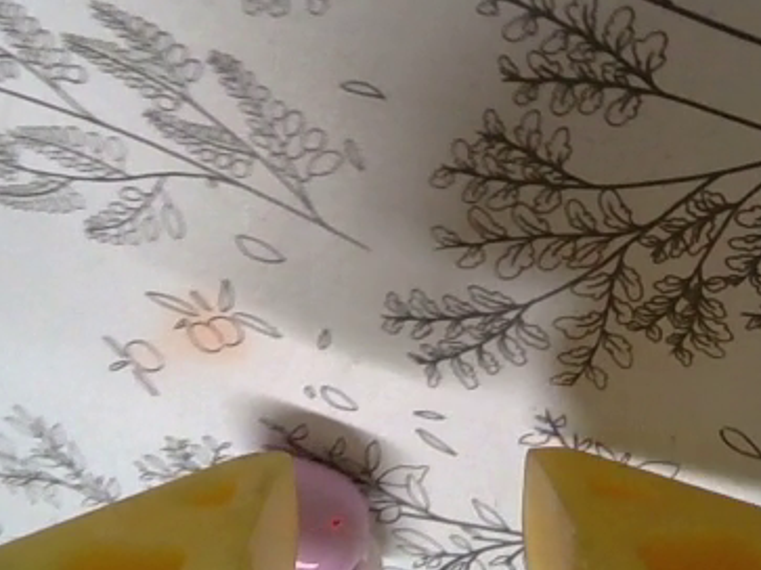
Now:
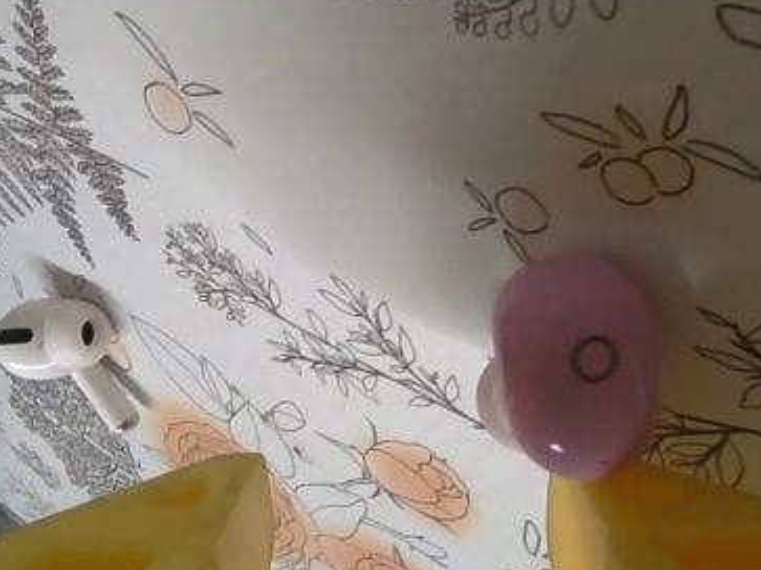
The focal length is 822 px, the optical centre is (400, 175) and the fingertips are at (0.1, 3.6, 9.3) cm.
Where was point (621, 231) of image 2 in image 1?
[207, 369]
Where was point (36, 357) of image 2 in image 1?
out of view
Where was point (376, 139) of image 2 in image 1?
[40, 305]
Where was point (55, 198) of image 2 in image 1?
out of view
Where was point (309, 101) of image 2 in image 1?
out of view
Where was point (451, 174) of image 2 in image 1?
[94, 331]
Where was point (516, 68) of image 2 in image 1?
[128, 263]
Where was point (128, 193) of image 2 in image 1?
out of view
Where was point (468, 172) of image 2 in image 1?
[105, 330]
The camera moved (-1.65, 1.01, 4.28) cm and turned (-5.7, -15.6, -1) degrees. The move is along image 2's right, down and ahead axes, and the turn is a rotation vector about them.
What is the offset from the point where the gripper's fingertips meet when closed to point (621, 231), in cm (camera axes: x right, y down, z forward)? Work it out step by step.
In image 1: (207, 369)
Lens distortion: small
With the camera's turn undone = (207, 369) rotated by (5.7, 15.6, 1) degrees = (433, 279)
Shift in x = 433 - 621 = -188 px
Pixels from centre = 433 - 400 = 33 px
Depth = (focal length * move right - pixels from centre * move ahead) / shift = (822 * (-1.65) - 33 * 4.28) / (-188) = (-1356.3 - 141.24) / (-188) = -1497.54 / (-188) = 8.0 cm
Right of the camera = (x - centre x) * depth / focal length = (621 - 400) * 8.0 / 822 = 2.2 cm
Down from the camera = (y - centre y) * depth / focal length = (231 - 175) * 8.0 / 822 = 0.5 cm
Offset = (right, down, depth) - fingertips = (2.2, 0.5, 8.0) - (0.1, 3.6, 9.3) = (2.1, -3.1, -1.3) cm
Between the fingers? no
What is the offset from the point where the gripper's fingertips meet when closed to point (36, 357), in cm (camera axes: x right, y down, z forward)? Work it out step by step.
In image 1: out of view, so can't triangulate
Depth ≈ 15.0 cm
Right of the camera = (x - centre x) * depth / focal length = (36 - 400) * 15.0 / 822 = -6.6 cm
Down from the camera = (y - centre y) * depth / focal length = (357 - 175) * 15.0 / 822 = 3.3 cm
Offset = (right, down, depth) - fingertips = (-6.6, 3.3, 15.0) - (0.1, 3.6, 9.3) = (-6.7, -0.3, 5.7) cm
Between the fingers? no
